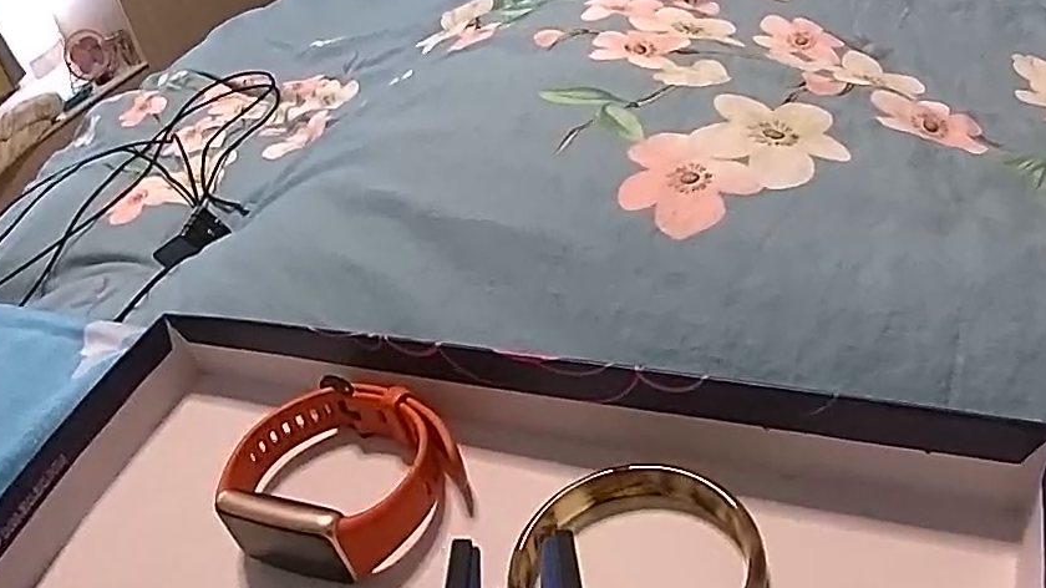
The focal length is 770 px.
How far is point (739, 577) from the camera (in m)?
0.173
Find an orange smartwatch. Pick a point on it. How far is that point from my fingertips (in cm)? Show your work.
Where the fingertips would meet: pixel (511, 585), depth ≈ 12.9 cm
Orange smartwatch: pixel (303, 537), depth ≈ 18.9 cm
Forward = object depth - fingertip depth = 18.9 - 12.9 = 6.0 cm
Right of the fingertips ≈ -5.3 cm
Down from the fingertips ≈ 0.5 cm
Distance = √(forward² + right² + down²) = √(6.0² + (-5.3)² + 0.5²) = 8.0 cm
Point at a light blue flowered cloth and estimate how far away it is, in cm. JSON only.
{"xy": [863, 99], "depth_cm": 45.9}
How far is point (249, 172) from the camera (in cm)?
71.8
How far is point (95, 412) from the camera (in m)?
0.253
